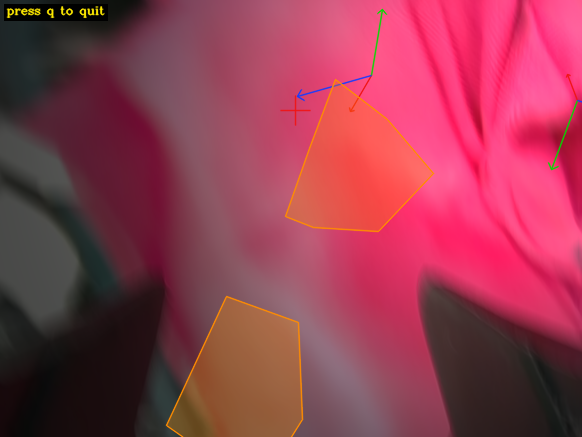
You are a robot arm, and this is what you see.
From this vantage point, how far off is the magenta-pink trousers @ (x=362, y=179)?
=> 185 mm
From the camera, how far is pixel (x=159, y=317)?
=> 141 mm
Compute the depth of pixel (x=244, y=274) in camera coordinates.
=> 221 mm
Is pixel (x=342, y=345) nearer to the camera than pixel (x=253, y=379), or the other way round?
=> Pixel (x=342, y=345)
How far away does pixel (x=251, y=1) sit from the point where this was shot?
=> 169 mm
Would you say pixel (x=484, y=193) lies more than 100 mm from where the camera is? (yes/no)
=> Yes
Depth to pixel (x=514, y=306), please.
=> 166 mm
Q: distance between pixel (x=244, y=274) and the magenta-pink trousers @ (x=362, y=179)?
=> 77 mm
